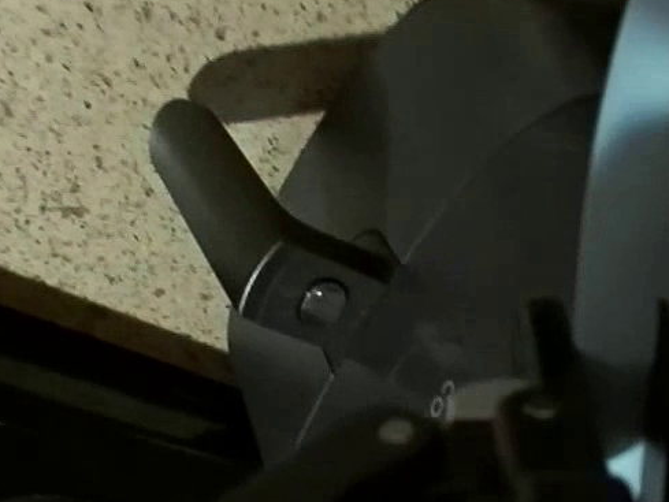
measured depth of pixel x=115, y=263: 51 centimeters
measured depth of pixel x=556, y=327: 15 centimeters
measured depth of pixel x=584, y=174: 31 centimeters
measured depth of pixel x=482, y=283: 32 centimeters
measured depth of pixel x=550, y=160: 33 centimeters
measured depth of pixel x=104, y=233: 50 centimeters
